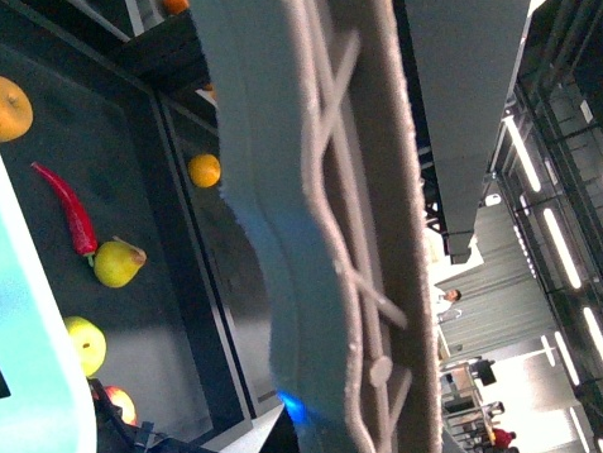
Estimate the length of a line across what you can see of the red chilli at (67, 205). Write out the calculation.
True size ~ 13.4 cm
Opposite edges: (50, 170), (92, 253)
Apparent size = sqrt((92 - 50)**2 + (253 - 170)**2) = 93 px
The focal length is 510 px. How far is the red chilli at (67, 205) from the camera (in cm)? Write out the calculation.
Distance from the camera = focal length * true size / apparent size = 510 * 13.4 / 93 = 73.5 cm
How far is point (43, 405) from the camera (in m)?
0.223
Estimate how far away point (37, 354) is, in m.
0.216
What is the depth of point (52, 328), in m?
0.212
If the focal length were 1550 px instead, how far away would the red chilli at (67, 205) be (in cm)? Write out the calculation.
Distance from the camera = focal length * true size / apparent size = 1550 * 13.4 / 93 = 223.3 cm
